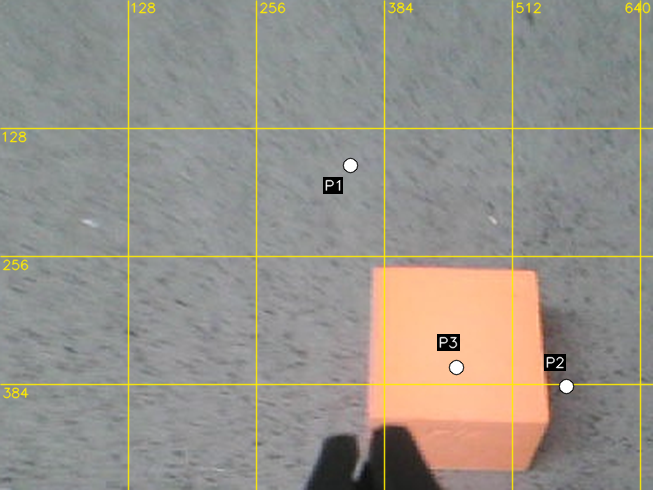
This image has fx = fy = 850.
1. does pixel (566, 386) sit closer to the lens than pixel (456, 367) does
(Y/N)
N
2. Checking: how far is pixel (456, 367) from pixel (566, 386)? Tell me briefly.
About 82 millimetres apart.
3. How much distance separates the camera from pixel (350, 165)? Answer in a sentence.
Pixel (350, 165) sits about 424 millimetres away.
